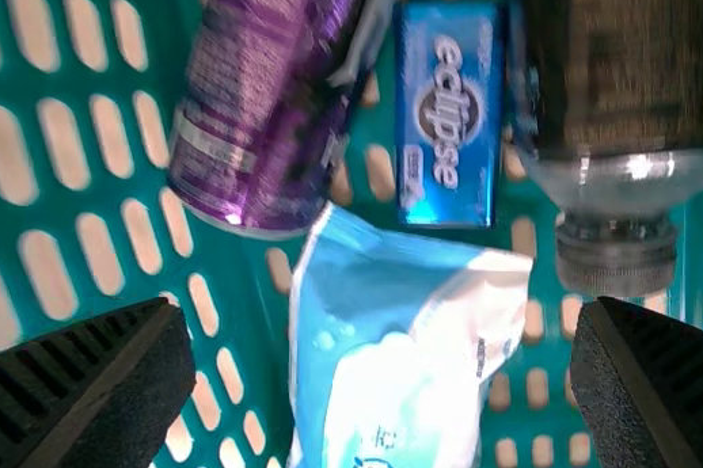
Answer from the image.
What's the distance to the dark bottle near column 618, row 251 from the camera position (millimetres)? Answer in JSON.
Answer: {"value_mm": 166}
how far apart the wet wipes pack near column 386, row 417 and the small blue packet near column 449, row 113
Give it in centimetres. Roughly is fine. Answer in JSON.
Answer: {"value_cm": 11}
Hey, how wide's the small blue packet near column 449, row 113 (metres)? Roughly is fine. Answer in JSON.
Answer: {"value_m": 0.04}
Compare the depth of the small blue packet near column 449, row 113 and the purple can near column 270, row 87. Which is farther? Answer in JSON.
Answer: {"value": "small blue packet"}
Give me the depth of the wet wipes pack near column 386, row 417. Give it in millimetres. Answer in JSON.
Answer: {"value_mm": 198}
